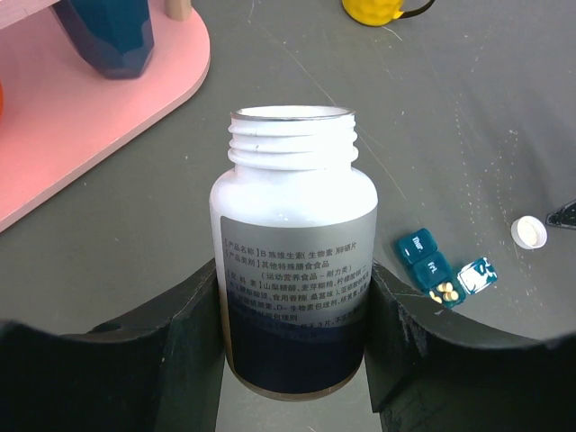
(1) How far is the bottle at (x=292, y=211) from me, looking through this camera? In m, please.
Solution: Roughly 0.092 meters from the viewpoint.
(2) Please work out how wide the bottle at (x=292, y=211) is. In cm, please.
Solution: 4.8 centimeters or so.
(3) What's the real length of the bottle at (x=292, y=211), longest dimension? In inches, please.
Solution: 3.7 inches end to end.
